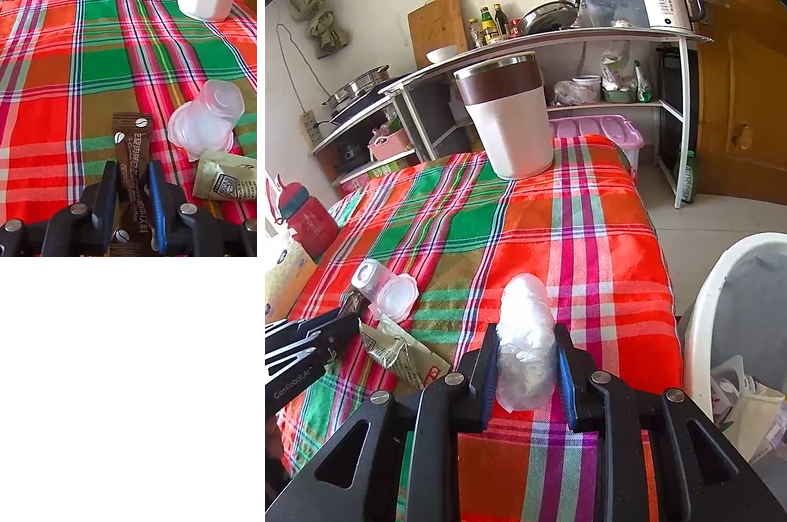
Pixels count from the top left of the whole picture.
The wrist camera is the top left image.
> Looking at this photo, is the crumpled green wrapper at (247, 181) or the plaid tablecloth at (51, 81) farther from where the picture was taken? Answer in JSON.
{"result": "plaid tablecloth"}
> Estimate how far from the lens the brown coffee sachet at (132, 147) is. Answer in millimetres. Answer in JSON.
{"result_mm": 123}
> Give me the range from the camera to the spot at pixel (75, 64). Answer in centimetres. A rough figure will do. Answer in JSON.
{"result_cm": 18}
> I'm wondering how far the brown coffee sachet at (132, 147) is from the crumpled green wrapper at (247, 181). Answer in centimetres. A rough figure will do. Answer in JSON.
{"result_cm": 7}
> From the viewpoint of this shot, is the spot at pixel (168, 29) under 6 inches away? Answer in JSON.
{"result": false}
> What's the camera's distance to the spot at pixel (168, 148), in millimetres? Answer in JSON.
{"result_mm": 138}
